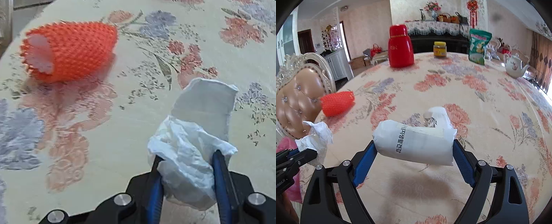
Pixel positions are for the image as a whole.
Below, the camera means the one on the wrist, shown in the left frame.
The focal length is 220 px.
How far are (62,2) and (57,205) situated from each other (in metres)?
0.431

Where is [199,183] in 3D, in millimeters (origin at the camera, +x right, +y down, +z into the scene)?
(28, 34, 100)

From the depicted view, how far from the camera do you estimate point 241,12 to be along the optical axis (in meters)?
0.496

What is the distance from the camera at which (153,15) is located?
41.8 cm

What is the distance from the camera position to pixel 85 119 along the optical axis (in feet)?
0.787

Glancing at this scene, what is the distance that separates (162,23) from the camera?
1.304ft

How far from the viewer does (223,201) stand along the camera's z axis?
0.079 metres

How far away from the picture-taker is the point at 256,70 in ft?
1.068

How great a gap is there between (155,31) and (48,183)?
0.980 feet

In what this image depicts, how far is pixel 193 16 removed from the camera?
43.5 cm

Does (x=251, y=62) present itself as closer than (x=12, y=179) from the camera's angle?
No

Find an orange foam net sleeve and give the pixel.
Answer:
[70, 51]

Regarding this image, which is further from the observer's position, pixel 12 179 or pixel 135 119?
pixel 135 119

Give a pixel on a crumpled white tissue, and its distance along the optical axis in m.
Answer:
(187, 155), 0.109 m

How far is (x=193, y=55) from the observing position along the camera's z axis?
0.335 meters

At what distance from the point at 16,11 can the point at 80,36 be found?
260.0 centimetres

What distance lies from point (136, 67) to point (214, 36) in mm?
184

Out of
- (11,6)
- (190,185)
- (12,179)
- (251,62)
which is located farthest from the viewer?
(11,6)

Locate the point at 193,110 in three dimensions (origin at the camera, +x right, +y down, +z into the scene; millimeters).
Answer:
(32, -1, 126)

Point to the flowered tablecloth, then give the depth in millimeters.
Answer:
[155, 37], 360 millimeters
